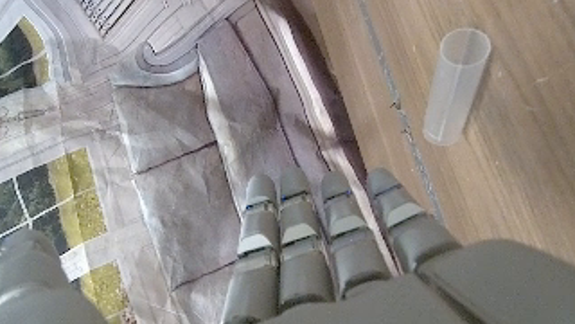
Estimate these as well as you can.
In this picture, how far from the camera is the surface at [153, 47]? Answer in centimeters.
75.3
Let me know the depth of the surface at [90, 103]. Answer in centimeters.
71.4
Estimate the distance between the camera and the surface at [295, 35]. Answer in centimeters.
69.3
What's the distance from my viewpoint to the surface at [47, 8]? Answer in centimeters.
78.6
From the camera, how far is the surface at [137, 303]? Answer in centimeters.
58.1
